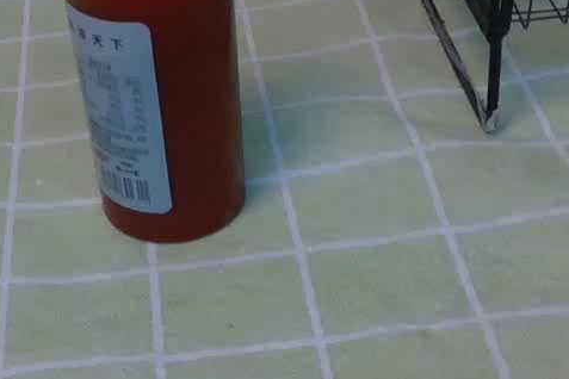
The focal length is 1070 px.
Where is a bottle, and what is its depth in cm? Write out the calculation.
Pixel: (155, 54)
Opposite edges: (70, 32), (234, 23)
Apparent span = √((234 − 70)² + (32 − 23)²) = 164 px
Actual span ≈ 4.8 cm
Depth = focal length × actual span / apparent span = 1070 × 4.8 / 164 = 31.3 cm
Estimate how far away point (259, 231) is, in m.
0.35
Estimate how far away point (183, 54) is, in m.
0.31
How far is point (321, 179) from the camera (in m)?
0.37
